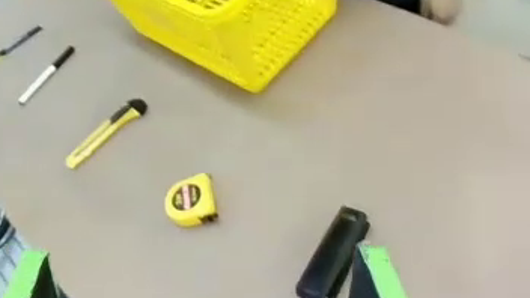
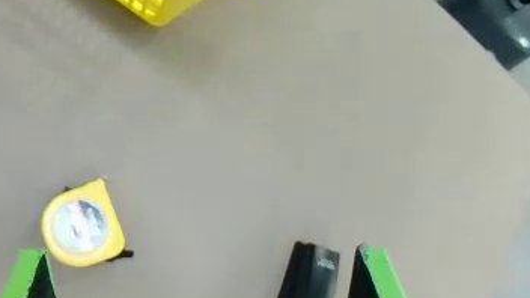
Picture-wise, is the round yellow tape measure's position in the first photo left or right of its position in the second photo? right
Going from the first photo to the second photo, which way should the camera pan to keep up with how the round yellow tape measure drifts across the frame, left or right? left
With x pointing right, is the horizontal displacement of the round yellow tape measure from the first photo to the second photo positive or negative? negative
